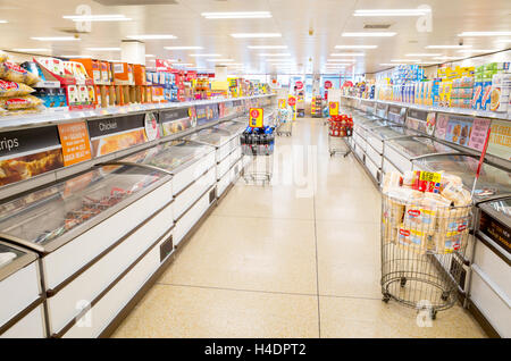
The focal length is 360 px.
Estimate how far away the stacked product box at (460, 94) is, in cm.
400.4
